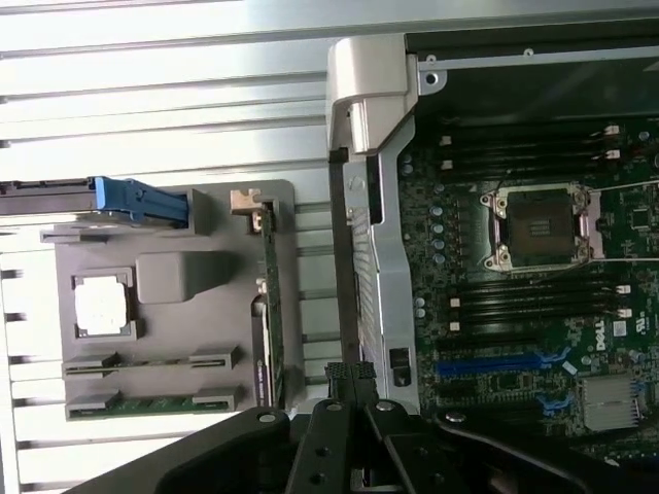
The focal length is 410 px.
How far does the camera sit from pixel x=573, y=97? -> About 299 mm
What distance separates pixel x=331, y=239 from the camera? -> About 372 mm
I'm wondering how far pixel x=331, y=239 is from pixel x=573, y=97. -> About 220 mm
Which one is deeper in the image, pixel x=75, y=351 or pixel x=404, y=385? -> Pixel x=75, y=351
